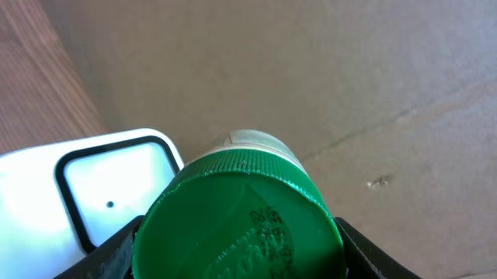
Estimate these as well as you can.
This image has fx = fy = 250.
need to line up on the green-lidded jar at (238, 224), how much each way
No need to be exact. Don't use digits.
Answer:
left zero centimetres, then up two centimetres
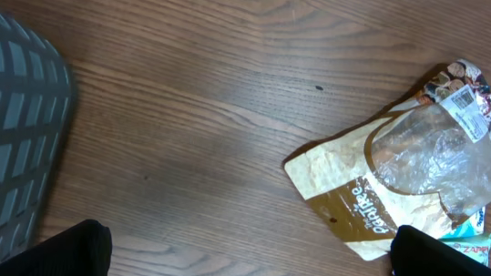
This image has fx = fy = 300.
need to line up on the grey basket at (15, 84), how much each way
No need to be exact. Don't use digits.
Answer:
left fifteen centimetres, then up two centimetres
